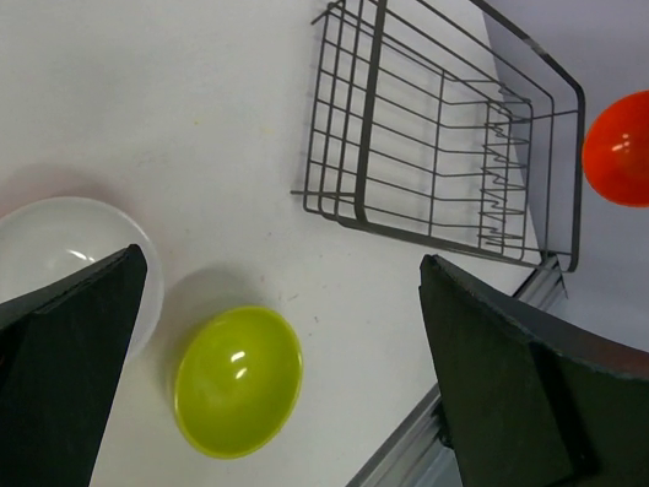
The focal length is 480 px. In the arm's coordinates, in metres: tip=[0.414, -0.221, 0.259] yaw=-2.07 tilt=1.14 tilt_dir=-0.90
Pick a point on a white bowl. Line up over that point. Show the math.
White bowl: at (52, 238)
Where the gripper would land: (72, 257)
Gap right in the picture ≈ -0.013 m
Gap up in the picture ≈ 0.013 m
Picture right, in the arm's axes = (cos(yaw), sin(yaw)) = (cos(-2.07), sin(-2.07)) = (-0.479, -0.878)
Picture up, in the arm's axes = (-sin(yaw), cos(yaw)) = (0.878, -0.479)
Move = gap right × picture right + gap up × picture up = -0.013 × (-0.479, -0.878) + 0.013 × (0.878, -0.479) = (0.018, 0.005) m
Goal = tip + move = (0.414, -0.221) + (0.018, 0.005) = (0.432, -0.216) m
Distance to move = √(0.018² + 0.005²) = 0.019 m
Lined up to begin with (within 0.02 m)? 0.019 < 0.02, so yes
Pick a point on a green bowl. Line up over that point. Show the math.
Green bowl: at (237, 383)
Where the gripper would land: (72, 257)
Gap right in the picture ≈ 0.133 m
Gap up in the picture ≈ -0.102 m
Picture right, in the arm's axes = (cos(yaw), sin(yaw)) = (cos(-2.07), sin(-2.07)) = (-0.479, -0.878)
Picture up, in the arm's axes = (-sin(yaw), cos(yaw)) = (0.878, -0.479)
Move = gap right × picture right + gap up × picture up = 0.133 × (-0.479, -0.878) + (-0.102) × (0.878, -0.479) = (-0.153, -0.068) m
Goal = tip + move = (0.414, -0.221) + (-0.153, -0.068) = (0.261, -0.289) m
Distance to move = √((-0.153)² + (-0.068)²) = 0.167 m
Lined up to begin with (within 0.02 m)? 0.167 ≥ 0.02, so no
